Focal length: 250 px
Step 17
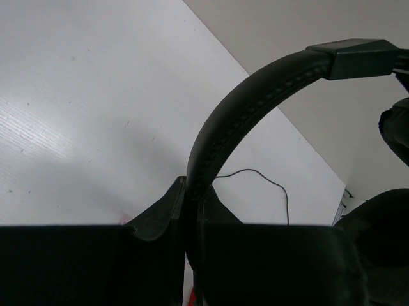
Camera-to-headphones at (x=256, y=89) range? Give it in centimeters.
The depth is 9.8 cm.
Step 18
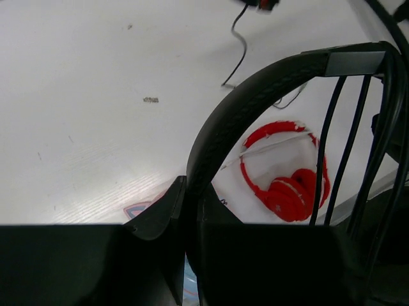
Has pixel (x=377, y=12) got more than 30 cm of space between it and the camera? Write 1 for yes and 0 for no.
1
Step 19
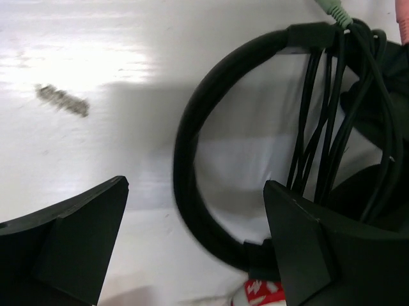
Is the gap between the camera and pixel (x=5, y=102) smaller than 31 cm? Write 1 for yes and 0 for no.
1
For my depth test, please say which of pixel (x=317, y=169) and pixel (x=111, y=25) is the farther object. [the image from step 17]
Pixel (x=317, y=169) is deeper.
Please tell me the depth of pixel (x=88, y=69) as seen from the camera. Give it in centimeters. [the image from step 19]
I'd estimate 15.1 cm.
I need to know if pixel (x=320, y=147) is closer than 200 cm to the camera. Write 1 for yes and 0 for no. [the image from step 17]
1
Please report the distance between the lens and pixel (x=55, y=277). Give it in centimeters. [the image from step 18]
The camera is 3.0 cm from pixel (x=55, y=277).
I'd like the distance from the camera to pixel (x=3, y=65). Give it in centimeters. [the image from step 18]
The camera is 48.2 cm from pixel (x=3, y=65).
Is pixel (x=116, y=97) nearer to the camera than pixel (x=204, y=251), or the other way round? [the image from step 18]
It looks like pixel (x=204, y=251) is nearer.
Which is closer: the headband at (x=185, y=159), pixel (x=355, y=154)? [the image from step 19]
The nearer one is the headband at (x=185, y=159).
